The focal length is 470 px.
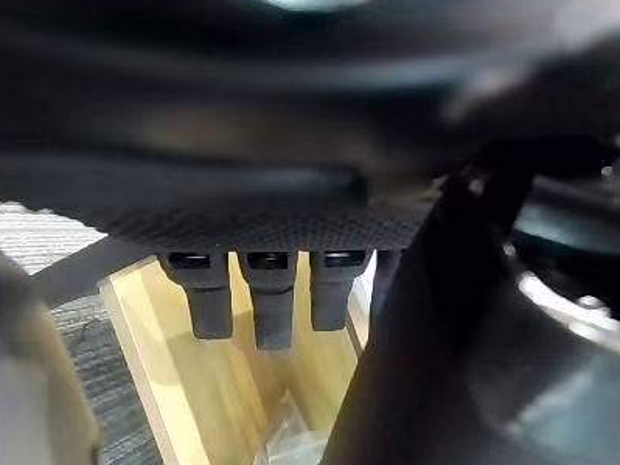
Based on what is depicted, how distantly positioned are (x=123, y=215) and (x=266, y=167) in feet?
0.093

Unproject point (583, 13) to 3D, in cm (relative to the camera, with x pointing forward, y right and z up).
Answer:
(4.8, 2.6, 2.1)

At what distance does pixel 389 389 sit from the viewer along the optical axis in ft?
0.193

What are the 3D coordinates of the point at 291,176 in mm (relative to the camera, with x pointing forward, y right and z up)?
(65, -2, 7)

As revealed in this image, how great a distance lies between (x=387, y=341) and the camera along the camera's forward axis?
0.062 metres

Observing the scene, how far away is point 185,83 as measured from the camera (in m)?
0.055

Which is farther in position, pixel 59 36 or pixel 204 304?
pixel 204 304

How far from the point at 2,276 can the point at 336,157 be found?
85mm

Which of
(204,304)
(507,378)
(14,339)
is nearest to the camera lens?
(507,378)

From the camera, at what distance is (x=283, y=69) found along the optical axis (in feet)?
0.173

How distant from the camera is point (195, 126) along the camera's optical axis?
59 mm

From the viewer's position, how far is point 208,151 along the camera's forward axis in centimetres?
6.2

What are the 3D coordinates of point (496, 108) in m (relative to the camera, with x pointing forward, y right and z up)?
(0.055, 0.021, 0.014)

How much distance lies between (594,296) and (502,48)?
0.030m

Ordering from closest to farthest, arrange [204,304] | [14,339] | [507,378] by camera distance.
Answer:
[507,378]
[14,339]
[204,304]

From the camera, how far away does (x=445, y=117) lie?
56 millimetres

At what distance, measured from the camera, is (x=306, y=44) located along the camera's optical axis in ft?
0.168

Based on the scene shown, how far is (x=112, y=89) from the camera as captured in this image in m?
0.055

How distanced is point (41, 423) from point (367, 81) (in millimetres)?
89

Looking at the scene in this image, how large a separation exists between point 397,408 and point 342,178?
0.103 feet

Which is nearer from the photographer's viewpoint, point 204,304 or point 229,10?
point 229,10
